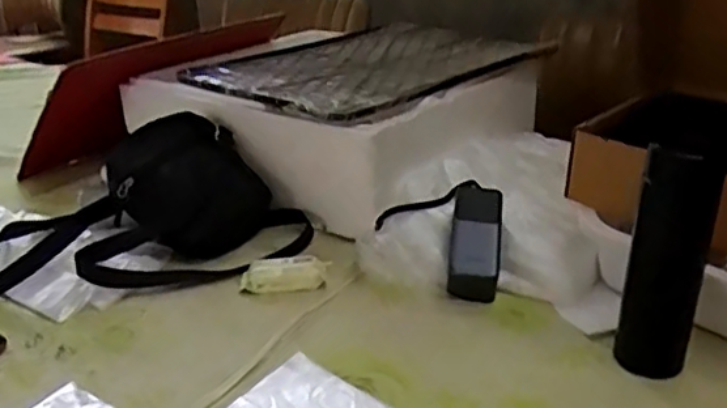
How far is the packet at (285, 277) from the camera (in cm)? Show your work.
Edge pixels: (241, 277), (326, 271)
Physical size: about 9.6 cm
Size in pixels = sqrt((326 - 241)^2 + (277 - 271)^2) = 85 px
Focal length: about 730 px
Distance = focal length * physical size / size in pixels = 730 * 9.6 / 85 = 82.4 cm
